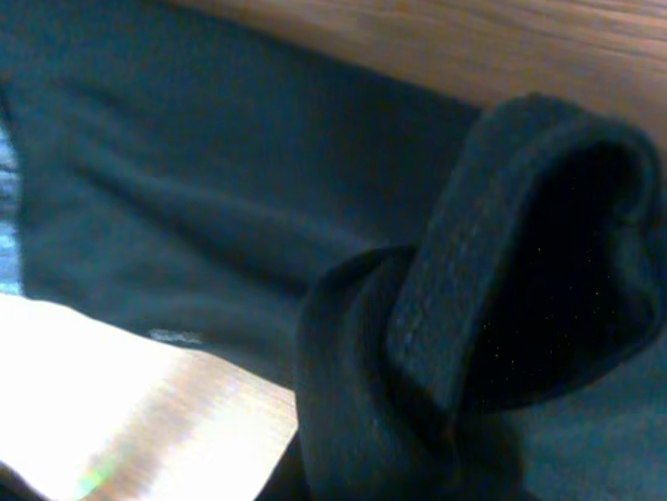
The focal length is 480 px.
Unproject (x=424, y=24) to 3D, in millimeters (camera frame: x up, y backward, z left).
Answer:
(105, -220, -42)

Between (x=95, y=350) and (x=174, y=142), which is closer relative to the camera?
(x=174, y=142)

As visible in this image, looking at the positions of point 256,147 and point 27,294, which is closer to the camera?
point 256,147

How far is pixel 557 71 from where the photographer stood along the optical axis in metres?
0.201

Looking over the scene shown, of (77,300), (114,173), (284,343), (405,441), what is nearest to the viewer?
(405,441)

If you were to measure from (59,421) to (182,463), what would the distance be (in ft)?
0.448

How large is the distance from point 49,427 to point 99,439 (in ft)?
0.210

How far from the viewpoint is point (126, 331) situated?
358 mm

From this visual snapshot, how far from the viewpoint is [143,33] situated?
0.276m

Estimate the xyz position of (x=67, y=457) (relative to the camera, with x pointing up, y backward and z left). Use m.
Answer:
(-0.185, -0.433, 0.237)

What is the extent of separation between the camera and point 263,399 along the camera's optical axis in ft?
1.039

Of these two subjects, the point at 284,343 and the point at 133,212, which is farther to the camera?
the point at 133,212

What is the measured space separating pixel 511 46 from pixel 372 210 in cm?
9.7

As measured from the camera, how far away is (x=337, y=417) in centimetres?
8.2

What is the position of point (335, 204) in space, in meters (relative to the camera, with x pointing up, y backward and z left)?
(0.024, -0.251, -0.001)

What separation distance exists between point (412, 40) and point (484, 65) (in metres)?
0.036

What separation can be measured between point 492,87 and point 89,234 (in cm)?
27.5

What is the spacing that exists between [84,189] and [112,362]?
0.445ft

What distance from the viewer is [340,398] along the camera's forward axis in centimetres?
8.1

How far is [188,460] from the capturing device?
0.363 meters

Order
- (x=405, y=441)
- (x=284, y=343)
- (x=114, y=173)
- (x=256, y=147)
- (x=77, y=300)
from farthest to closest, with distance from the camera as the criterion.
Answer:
(x=77, y=300)
(x=114, y=173)
(x=284, y=343)
(x=256, y=147)
(x=405, y=441)

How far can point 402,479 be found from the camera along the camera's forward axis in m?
0.062

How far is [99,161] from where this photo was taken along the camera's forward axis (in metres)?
0.313
